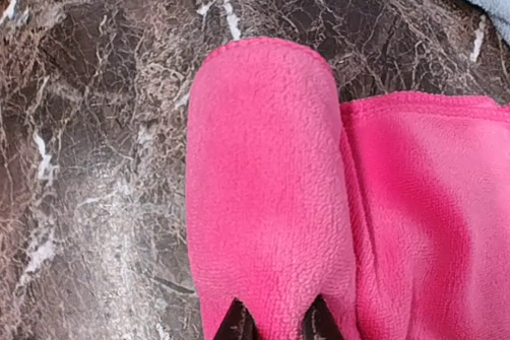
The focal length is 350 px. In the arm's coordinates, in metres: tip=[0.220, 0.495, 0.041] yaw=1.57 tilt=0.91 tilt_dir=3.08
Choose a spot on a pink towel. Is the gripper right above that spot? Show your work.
Pink towel: at (385, 204)
Where the gripper would land: (270, 306)
Offset right in the picture ~ 0.044 m
Offset up in the picture ~ 0.038 m
Picture right, in the arm's axes = (cos(yaw), sin(yaw)) = (cos(1.57), sin(1.57)) = (0.001, 1.000)
Picture up, in the arm's axes = (-sin(yaw), cos(yaw)) = (-1.000, 0.001)
Move = offset right * picture right + offset up * picture up = 0.044 * (0.001, 1.000) + 0.038 * (-1.000, 0.001) = (-0.038, 0.044) m
Goal = tip + move = (0.220, 0.495) + (-0.038, 0.044) = (0.182, 0.539) m
Length of the move = sqrt((-0.038)**2 + 0.044**2) = 0.058 m
Lined up (within 0.02 m)? 0.058 >= 0.02, so no
